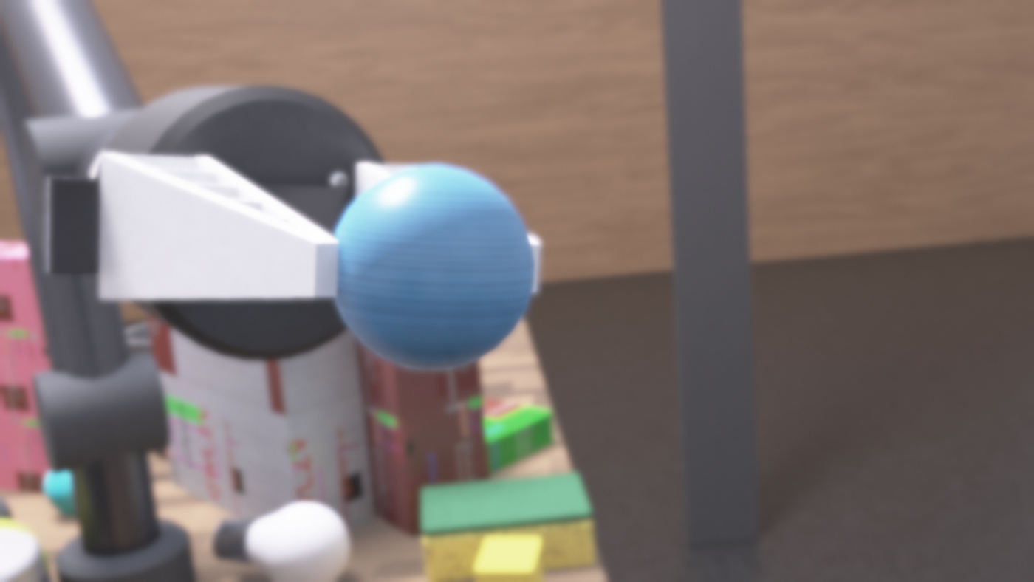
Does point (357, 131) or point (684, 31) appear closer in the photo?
point (357, 131)

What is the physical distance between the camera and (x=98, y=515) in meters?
0.674

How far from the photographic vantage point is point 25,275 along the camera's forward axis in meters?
0.832

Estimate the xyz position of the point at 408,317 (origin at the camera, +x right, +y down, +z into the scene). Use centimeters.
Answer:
(-2.0, 0.5, 21.9)

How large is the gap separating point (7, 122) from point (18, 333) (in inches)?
9.03

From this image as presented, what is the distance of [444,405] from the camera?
0.758 m

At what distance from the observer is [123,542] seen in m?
0.679

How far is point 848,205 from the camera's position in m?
4.384

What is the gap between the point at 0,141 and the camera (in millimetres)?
4066

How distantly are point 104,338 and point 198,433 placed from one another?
174 millimetres

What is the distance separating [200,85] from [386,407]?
356.1cm

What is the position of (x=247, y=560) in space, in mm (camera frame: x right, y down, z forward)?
(-156, 156, 702)

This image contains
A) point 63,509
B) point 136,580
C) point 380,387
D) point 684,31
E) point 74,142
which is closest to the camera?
point 74,142

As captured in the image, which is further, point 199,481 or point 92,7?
point 199,481

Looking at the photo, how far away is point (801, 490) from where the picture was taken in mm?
2395

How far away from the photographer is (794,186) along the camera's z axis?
14.269 ft

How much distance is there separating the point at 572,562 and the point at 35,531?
1.222 feet

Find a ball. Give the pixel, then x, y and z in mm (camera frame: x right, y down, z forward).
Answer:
(433, 269), at (-15, -4, 217)
